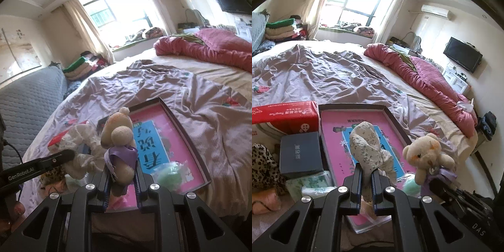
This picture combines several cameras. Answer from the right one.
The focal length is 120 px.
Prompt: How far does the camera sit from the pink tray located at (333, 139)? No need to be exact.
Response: Close to 0.26 m.

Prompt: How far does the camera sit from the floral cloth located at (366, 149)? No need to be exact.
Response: Close to 0.11 m.

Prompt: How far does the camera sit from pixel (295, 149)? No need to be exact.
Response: Close to 0.16 m.

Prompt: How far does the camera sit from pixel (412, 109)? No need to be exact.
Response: Close to 0.51 m.

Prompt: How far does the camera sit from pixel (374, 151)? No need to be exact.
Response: Close to 0.11 m.

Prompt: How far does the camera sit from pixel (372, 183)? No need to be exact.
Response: Close to 0.09 m.

